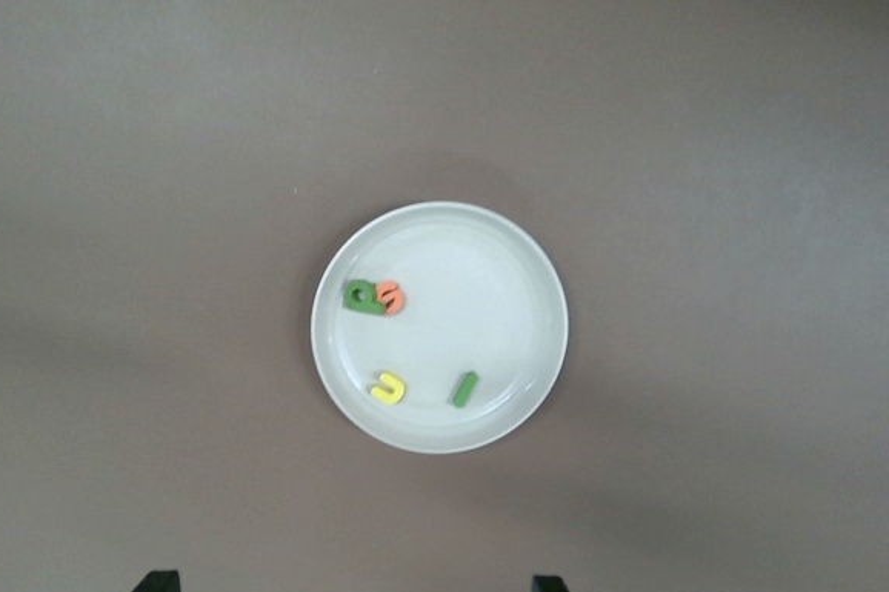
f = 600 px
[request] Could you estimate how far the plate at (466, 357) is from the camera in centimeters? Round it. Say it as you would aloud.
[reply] Forty-eight centimetres
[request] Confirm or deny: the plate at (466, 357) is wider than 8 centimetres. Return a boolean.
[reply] True
